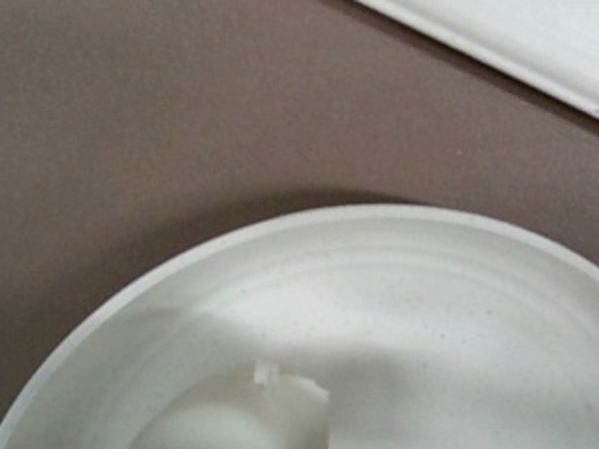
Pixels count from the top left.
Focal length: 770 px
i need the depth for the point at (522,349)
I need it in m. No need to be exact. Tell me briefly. The distance from the camera to the point at (522,349) is 0.20 m.
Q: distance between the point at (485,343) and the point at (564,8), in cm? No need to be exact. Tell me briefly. Straight-line distance, the point at (485,343) to the point at (564,8): 9 cm.
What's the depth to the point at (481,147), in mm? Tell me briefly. From the viewpoint of this photo, the point at (481,147) is 194 mm away.
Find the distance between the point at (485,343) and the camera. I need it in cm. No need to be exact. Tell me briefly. Seen from the camera, the point at (485,343) lies at a depth of 20 cm.
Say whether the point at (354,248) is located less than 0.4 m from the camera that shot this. yes
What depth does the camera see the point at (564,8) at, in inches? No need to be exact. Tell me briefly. The distance between the lens and the point at (564,8) is 7 in.
